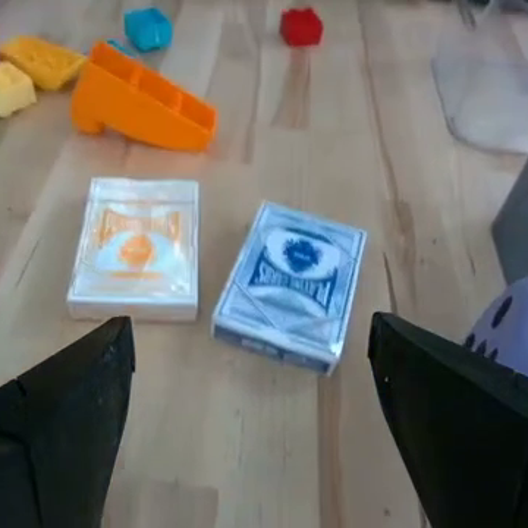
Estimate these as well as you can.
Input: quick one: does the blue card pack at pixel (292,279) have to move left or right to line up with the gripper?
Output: left
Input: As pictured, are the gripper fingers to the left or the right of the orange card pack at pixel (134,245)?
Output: right
